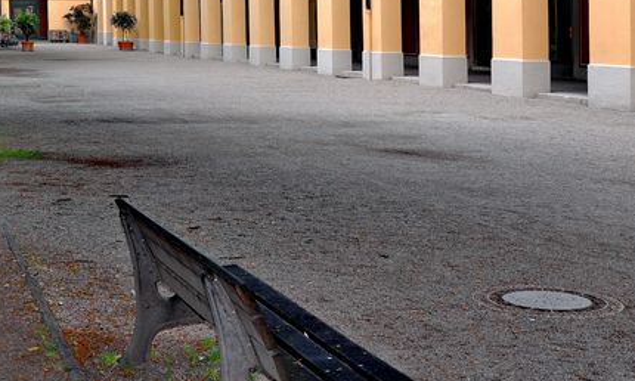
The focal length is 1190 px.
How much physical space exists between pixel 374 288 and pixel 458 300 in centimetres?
52

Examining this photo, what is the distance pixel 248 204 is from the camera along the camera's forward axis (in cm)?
991

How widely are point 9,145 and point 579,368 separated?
33.5 feet

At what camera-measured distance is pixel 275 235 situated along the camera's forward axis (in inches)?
335

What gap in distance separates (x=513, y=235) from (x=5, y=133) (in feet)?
30.0

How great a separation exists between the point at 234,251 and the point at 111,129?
8895 millimetres

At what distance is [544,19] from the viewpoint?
837 inches

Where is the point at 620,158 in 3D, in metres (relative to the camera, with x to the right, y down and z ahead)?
(3.22, -0.35, 12.82)

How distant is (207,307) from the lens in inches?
163

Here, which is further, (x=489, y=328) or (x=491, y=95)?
(x=491, y=95)

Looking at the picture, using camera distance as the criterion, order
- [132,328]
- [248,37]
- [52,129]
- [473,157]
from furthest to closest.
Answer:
[248,37]
[52,129]
[473,157]
[132,328]

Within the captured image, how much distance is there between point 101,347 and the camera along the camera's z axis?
18.3 ft

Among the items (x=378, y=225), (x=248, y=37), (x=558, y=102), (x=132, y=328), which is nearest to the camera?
(x=132, y=328)

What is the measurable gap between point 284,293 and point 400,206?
3151 millimetres

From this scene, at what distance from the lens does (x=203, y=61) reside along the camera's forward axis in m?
41.1

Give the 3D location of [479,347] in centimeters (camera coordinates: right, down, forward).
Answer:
(75, 73, 567)

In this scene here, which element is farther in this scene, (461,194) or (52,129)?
(52,129)

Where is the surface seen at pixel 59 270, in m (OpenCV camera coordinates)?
(-1.57, 0.49, 7.24)

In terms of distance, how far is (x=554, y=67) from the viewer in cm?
2758

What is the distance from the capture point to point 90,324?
600cm

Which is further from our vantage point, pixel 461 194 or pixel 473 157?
pixel 473 157

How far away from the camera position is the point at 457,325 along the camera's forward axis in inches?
239

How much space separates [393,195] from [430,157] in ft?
9.31
